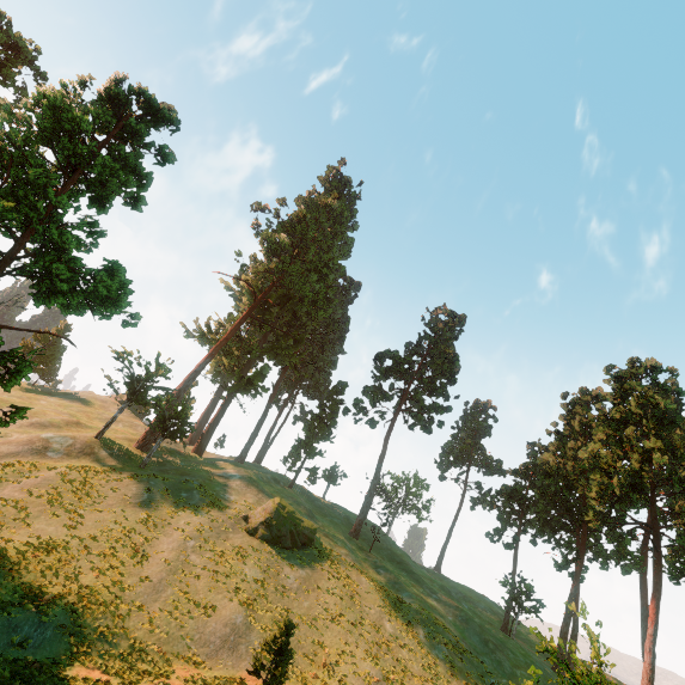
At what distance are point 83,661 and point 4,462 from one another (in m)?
19.7

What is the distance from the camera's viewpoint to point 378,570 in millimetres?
36800

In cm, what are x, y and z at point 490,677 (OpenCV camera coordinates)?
(1112, 2506, 2825)

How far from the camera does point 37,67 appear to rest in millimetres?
32140

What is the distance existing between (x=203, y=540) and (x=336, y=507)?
2802 centimetres

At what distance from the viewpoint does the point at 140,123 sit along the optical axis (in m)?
16.9

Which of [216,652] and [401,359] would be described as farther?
[401,359]

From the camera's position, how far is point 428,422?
53824mm

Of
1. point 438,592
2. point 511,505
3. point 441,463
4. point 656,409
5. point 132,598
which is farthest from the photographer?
point 441,463

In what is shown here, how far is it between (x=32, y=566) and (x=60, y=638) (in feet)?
16.4

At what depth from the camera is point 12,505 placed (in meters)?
24.3

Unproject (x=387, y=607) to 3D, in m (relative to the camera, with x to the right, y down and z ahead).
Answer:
(3.59, 20.84, 29.81)

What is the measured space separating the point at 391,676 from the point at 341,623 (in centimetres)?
438

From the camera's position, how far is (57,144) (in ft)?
47.8

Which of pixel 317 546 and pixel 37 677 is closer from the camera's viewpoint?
pixel 37 677

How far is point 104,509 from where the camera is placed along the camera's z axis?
1058 inches

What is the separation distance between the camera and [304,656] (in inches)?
878

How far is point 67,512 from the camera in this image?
25.4 metres

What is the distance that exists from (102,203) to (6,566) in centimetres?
1807

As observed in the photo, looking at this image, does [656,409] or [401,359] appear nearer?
[656,409]

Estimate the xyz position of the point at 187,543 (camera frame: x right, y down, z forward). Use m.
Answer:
(-10.66, 13.82, 26.40)

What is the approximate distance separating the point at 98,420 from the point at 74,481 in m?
23.3

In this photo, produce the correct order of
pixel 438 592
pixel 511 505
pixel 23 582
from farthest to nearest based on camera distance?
pixel 511 505
pixel 438 592
pixel 23 582
